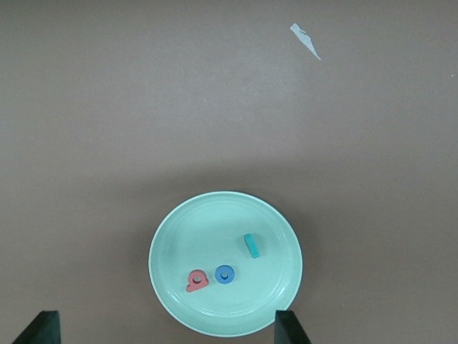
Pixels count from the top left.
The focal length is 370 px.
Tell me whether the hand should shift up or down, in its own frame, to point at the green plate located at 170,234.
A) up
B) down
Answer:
B) down
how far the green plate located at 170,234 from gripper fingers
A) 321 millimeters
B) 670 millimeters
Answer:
A) 321 millimeters
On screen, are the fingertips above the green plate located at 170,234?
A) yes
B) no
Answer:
B) no
